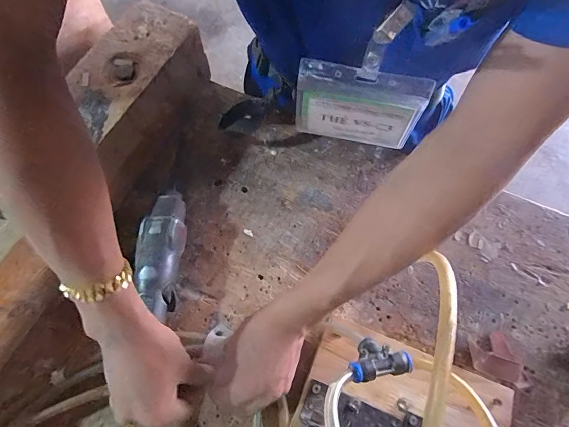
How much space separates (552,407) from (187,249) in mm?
461

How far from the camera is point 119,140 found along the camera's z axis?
419 millimetres

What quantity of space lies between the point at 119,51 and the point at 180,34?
0.083 metres

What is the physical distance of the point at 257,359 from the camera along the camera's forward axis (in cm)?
32.9

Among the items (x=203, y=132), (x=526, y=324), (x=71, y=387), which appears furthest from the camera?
(x=203, y=132)

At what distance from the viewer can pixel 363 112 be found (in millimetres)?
288

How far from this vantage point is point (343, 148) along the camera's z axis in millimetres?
520

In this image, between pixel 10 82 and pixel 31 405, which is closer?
pixel 10 82

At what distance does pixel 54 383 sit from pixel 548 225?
64.1 centimetres

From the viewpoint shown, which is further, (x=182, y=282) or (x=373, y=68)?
(x=182, y=282)

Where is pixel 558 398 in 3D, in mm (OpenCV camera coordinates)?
(310, 209, 392)

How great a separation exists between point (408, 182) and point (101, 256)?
0.251 meters

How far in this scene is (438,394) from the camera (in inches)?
7.89

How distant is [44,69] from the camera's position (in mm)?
227

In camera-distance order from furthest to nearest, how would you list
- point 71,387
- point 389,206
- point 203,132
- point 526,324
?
point 203,132, point 526,324, point 71,387, point 389,206

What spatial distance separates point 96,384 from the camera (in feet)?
1.194

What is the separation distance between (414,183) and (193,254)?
29.0 centimetres

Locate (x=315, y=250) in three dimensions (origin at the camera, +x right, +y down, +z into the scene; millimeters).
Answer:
(41, 49, 452)

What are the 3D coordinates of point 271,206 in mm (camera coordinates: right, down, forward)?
(-18, -10, 480)

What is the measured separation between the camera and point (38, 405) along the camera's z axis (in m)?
0.357

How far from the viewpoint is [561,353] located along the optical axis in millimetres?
410

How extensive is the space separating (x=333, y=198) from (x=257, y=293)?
169mm

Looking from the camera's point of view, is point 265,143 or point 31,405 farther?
point 265,143
